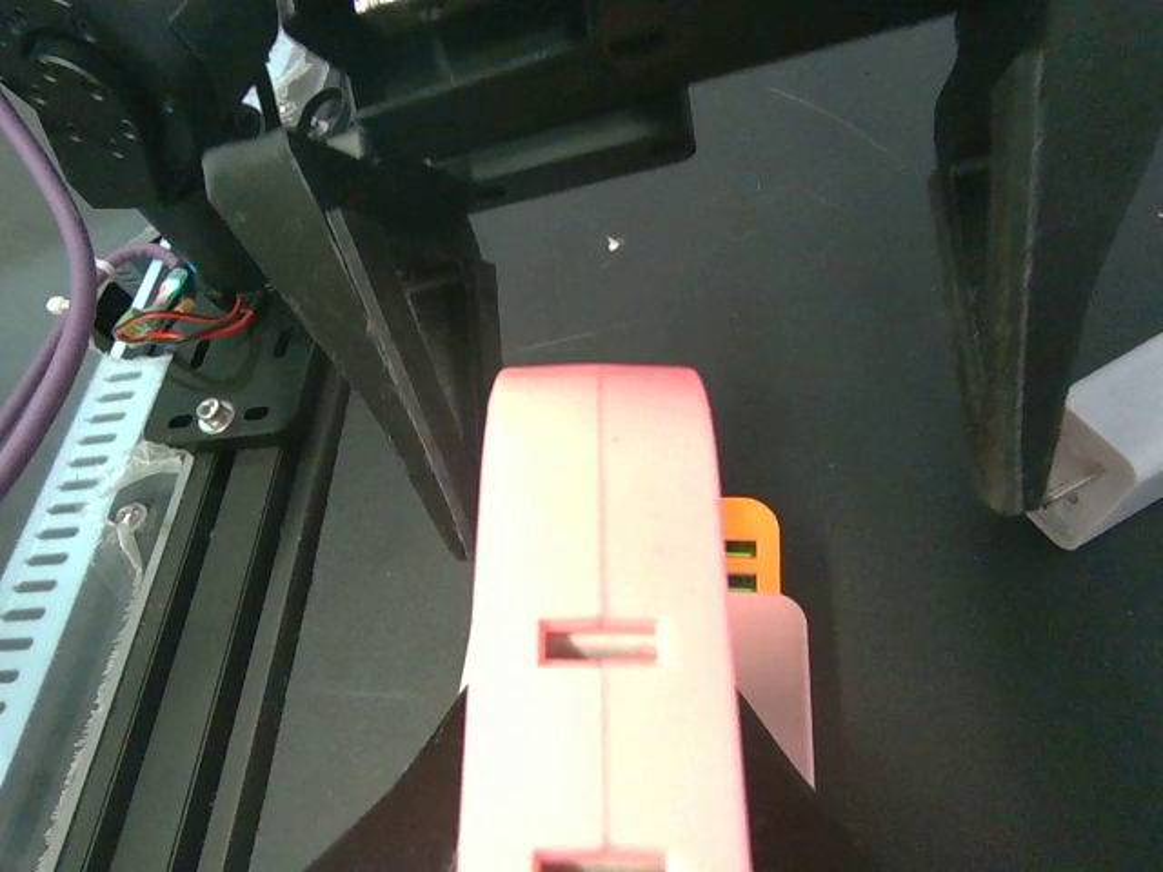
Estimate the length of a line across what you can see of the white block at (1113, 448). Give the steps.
Real span ≈ 5.5 cm
Endpoints: (1081, 543), (1151, 338)
Span in pixels = sqrt((1151 - 1081)^2 + (543 - 338)^2) = 217 px
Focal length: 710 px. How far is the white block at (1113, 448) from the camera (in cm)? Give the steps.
Distance = focal length * real span / span in pixels = 710 * 5.5 / 217 = 18.0 cm
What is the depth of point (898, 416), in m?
0.232
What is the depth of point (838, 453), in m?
0.230
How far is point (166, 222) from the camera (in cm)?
27.5
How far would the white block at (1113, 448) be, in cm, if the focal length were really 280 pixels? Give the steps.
Distance = focal length * real span / span in pixels = 280 * 5.5 / 217 = 7.1 cm
